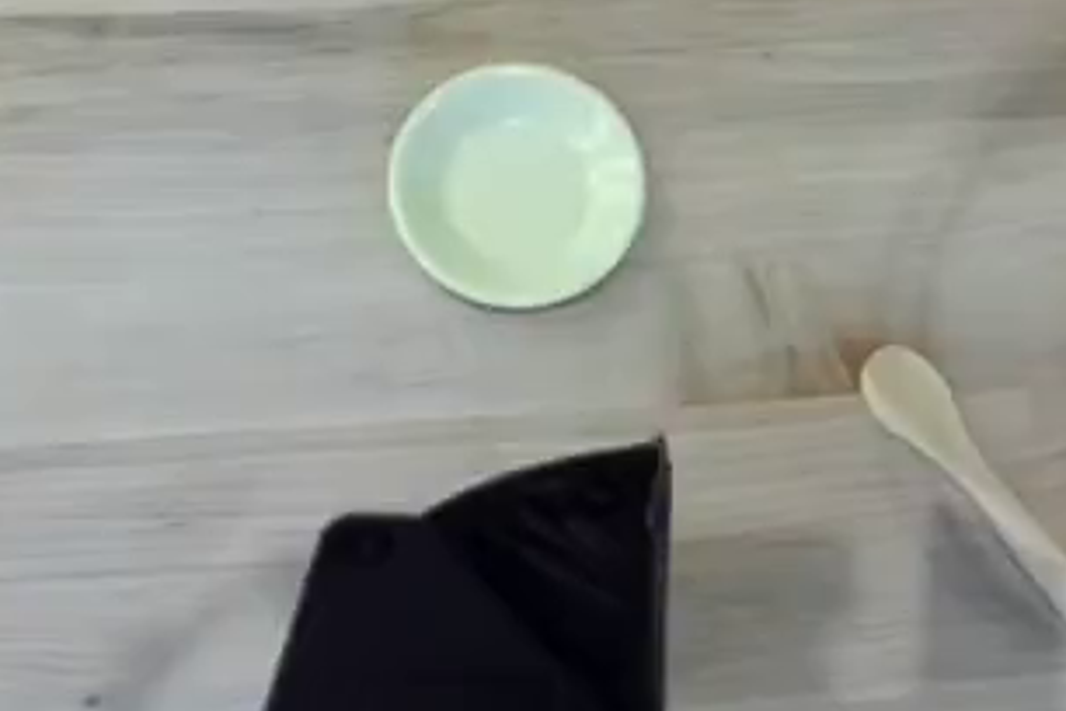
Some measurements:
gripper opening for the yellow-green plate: 8 cm
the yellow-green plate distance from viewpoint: 40 cm
